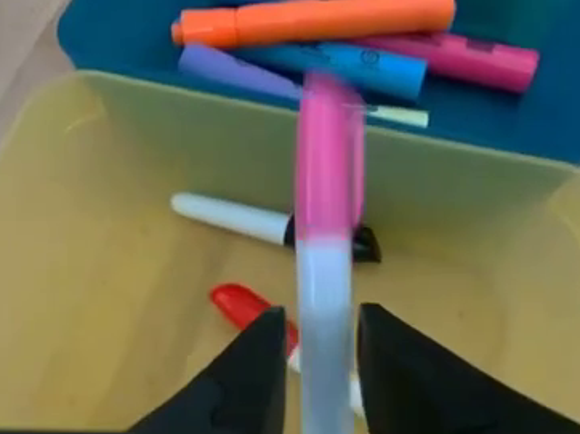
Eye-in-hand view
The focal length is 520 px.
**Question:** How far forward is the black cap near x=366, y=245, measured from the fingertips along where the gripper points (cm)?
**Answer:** 9.1 centimeters along the approach axis.

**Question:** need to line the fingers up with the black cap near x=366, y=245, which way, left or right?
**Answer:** The answer is right.

